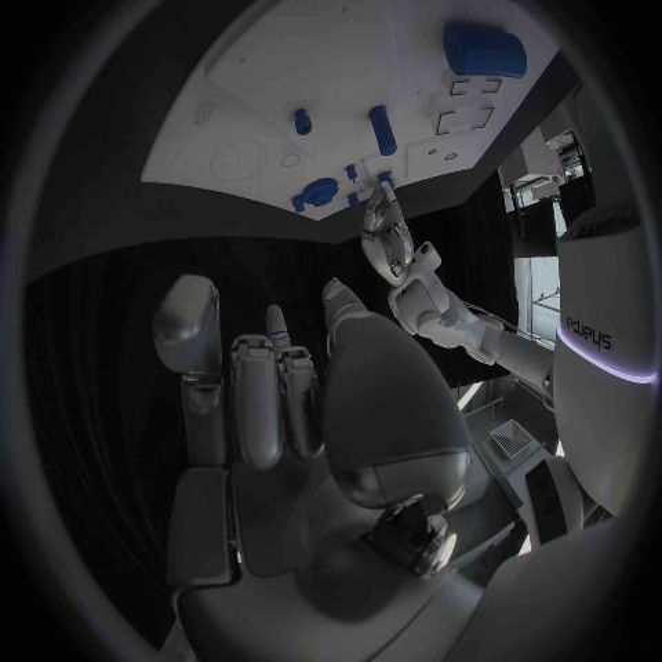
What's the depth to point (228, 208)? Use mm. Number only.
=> 241
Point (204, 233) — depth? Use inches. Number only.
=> 10.9
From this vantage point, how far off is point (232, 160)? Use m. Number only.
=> 0.148
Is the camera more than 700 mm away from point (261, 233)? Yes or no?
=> no
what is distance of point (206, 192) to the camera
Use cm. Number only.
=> 17.7
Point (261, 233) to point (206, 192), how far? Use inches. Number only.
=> 9.5
